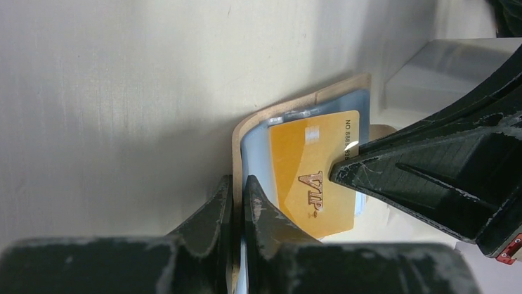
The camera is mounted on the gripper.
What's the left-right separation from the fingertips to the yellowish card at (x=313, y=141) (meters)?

right by 0.042

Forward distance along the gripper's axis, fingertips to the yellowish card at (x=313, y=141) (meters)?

0.029

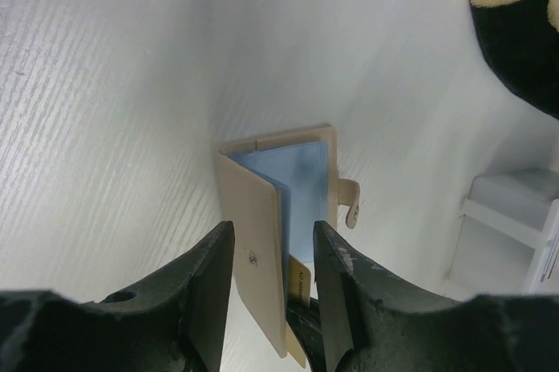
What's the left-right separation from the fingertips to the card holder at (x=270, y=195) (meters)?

left by 0.001

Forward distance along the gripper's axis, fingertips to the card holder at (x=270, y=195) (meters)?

0.014

